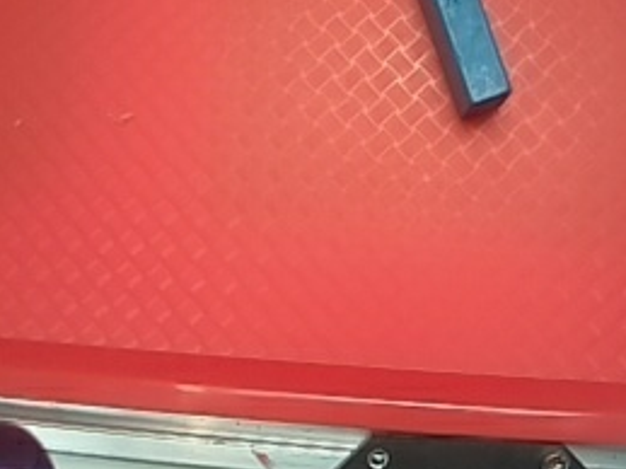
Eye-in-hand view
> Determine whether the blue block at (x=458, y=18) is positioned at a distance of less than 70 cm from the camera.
Yep
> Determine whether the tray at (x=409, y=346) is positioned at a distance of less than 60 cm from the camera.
Yep
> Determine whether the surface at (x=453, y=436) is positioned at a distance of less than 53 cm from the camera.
Yep
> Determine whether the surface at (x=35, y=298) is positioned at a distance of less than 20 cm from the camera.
Nope
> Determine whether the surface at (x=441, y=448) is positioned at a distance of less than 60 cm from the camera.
Yep
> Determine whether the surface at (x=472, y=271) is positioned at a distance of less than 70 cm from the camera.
Yep
